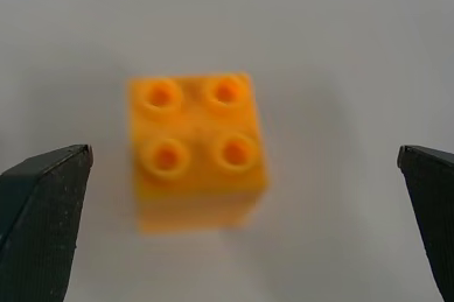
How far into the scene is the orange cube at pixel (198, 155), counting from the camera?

Depth: 11 cm.

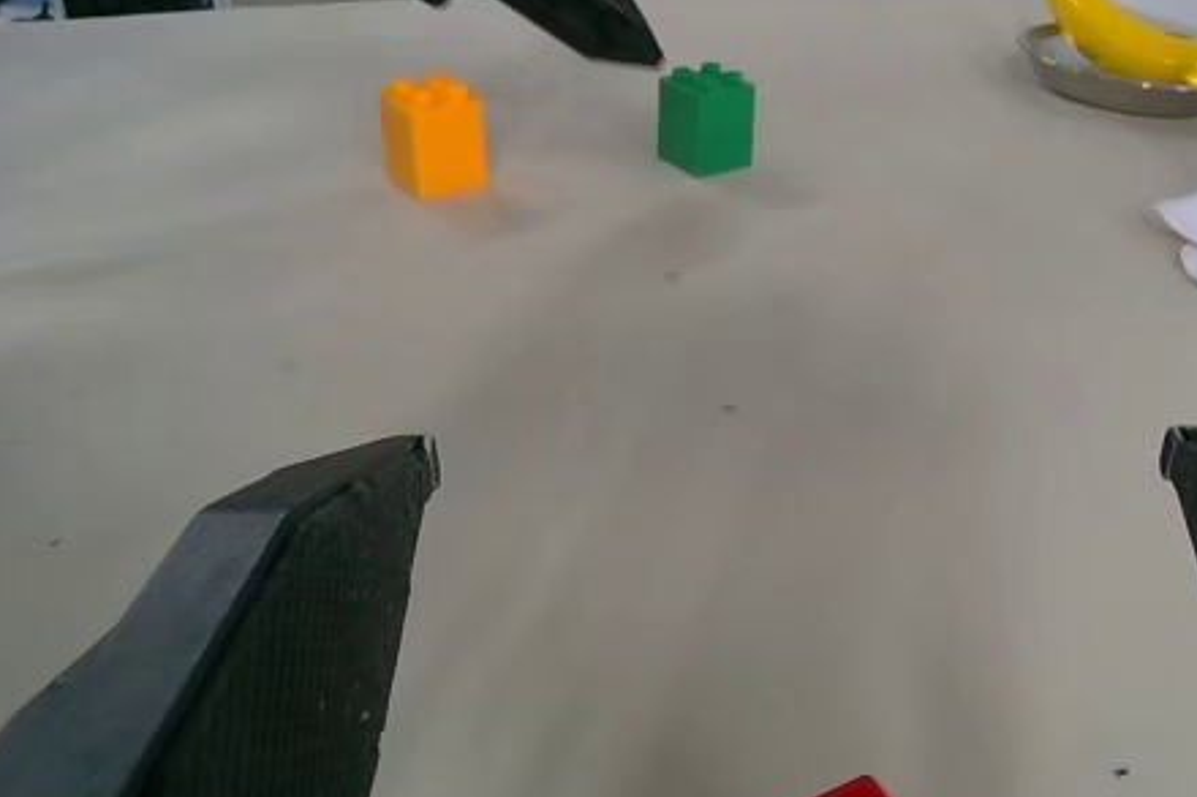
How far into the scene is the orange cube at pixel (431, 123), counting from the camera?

Depth: 42 cm.

